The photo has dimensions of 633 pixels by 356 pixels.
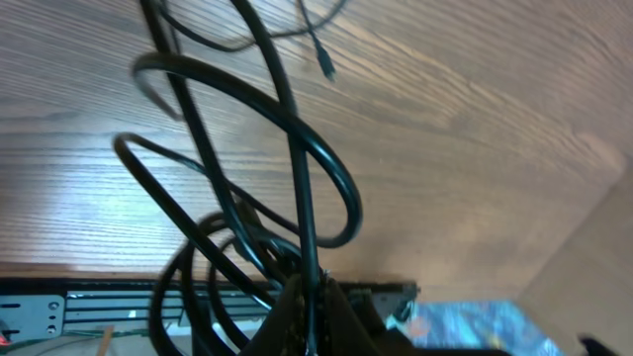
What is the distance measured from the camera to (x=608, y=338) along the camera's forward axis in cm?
68.8

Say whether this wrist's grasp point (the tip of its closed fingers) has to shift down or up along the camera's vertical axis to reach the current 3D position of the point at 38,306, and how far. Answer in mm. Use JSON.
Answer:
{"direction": "down", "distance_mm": 103}

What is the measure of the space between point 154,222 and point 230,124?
0.15 meters

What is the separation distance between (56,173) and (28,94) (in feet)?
0.25

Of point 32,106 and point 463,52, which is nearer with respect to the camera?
point 32,106

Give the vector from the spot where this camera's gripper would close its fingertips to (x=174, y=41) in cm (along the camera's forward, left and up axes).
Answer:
(19.0, 12.7, 15.7)

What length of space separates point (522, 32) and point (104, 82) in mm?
485

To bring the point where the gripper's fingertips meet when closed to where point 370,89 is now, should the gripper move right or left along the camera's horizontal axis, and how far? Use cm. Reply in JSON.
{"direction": "right", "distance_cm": 6.3}

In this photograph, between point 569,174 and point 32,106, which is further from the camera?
point 569,174

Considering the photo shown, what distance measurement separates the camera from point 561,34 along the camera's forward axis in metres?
0.44

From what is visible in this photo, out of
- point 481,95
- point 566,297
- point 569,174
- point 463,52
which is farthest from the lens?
point 566,297

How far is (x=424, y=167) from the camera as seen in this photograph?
1.567 ft

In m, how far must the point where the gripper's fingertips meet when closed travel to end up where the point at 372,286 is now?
0.52

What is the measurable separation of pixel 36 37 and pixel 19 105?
0.06 meters

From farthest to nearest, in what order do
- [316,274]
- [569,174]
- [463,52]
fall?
[569,174] > [463,52] > [316,274]

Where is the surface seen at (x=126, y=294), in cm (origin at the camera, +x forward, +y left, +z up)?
(38.6, 23.2, -14.0)

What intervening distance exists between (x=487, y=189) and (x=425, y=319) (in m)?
0.60

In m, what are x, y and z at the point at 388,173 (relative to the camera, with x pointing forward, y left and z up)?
(0.458, -0.100, 0.007)

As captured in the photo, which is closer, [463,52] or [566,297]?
[463,52]

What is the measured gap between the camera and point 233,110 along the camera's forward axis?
13.22 inches

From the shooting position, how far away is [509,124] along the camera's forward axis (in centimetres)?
49.4

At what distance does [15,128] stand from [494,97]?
0.55 meters

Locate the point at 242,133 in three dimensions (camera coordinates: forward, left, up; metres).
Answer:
(0.352, 0.082, 0.050)

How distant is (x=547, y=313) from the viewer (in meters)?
0.80

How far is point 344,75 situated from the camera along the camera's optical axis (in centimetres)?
35.9

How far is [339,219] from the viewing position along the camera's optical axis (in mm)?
471

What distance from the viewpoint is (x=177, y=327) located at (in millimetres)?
421
